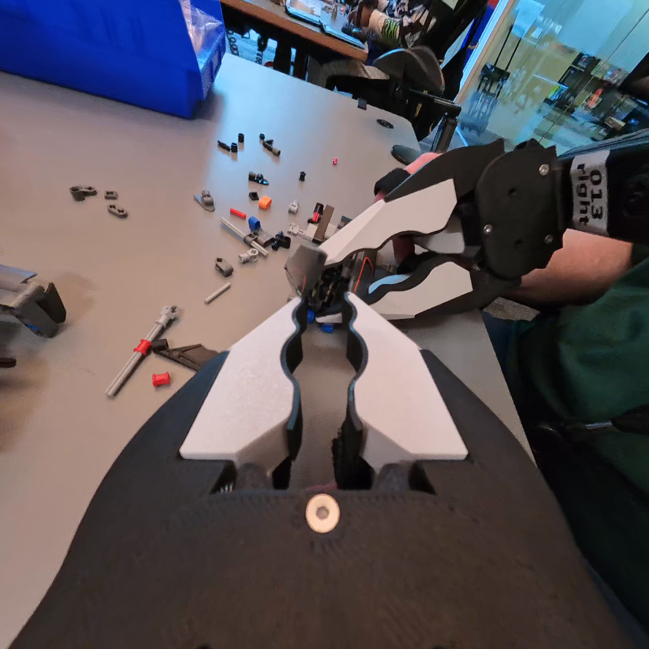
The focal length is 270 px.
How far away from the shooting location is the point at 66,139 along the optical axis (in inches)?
9.97

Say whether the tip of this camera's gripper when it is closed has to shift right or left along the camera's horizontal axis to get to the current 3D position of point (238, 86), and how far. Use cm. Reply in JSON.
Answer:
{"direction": "left", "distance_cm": 13.6}

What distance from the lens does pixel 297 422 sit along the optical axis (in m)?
0.073

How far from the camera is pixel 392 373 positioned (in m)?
0.085

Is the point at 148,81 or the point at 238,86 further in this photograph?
the point at 238,86

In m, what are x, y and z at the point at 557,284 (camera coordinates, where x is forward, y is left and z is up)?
(0.273, -0.233, 0.040)

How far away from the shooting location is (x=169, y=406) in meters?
0.074

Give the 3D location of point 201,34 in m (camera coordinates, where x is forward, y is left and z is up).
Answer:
(0.357, 0.161, 0.381)

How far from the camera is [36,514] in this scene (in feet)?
0.381

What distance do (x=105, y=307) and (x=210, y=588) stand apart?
0.189m

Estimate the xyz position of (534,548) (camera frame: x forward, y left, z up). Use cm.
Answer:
(4.8, -3.7, -4.0)

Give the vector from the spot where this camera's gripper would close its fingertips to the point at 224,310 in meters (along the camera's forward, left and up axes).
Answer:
(0.046, 0.073, -0.005)

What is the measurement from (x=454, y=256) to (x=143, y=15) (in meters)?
0.357

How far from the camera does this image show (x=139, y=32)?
26.3 cm

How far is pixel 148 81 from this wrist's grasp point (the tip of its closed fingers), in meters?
0.346

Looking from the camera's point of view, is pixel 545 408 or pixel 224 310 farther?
pixel 545 408

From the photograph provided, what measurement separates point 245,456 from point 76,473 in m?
0.123

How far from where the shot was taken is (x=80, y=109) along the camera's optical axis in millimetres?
285

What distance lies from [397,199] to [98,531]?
17.2cm

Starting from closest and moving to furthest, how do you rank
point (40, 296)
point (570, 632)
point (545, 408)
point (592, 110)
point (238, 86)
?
point (570, 632) → point (40, 296) → point (545, 408) → point (238, 86) → point (592, 110)

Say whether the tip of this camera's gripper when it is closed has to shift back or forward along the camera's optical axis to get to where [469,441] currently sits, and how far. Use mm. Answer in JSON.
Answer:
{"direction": "back", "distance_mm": 87}

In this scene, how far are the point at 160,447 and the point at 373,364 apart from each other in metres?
0.061

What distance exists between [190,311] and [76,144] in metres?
0.219

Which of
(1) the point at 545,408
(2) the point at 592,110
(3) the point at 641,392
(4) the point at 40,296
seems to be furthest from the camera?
(2) the point at 592,110

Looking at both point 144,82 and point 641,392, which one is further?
point 144,82

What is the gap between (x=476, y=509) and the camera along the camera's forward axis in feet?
0.175

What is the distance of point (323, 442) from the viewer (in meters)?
0.165
